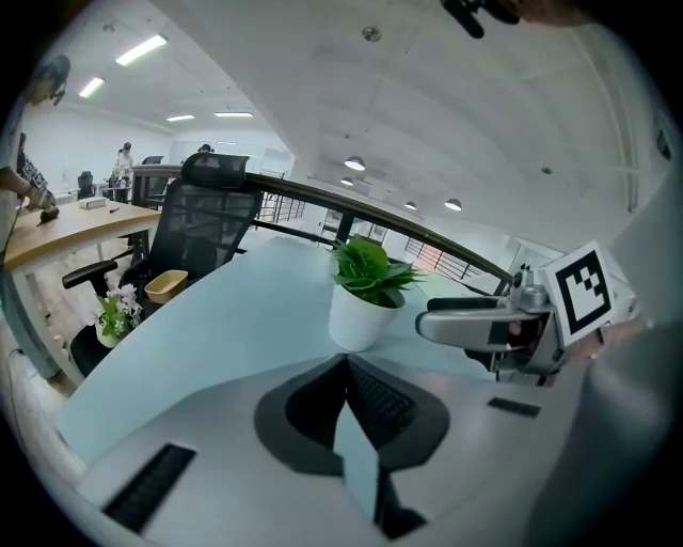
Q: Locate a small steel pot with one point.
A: Not in frame.
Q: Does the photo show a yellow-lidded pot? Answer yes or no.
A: No.
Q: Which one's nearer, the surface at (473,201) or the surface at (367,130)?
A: The surface at (367,130).
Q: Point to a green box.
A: No green box in this image.
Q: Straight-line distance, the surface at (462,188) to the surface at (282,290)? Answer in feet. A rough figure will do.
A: About 20 feet.
